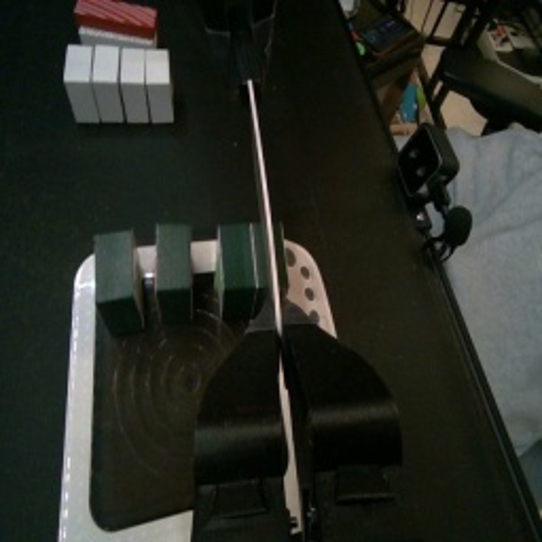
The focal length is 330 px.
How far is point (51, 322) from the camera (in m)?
0.24
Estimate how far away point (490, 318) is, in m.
0.47
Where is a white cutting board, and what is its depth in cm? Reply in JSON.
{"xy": [128, 424], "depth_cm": 19.7}
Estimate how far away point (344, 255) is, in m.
0.31
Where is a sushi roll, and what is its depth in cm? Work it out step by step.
Location: (176, 280)
Opposite edges: (157, 274), (191, 274)
Size in pixels = 191 - 157 = 34 px
True size ≈ 2.0 cm
Depth = focal length * true size / size in pixels = 330 * 2.0 / 34 = 19.4 cm
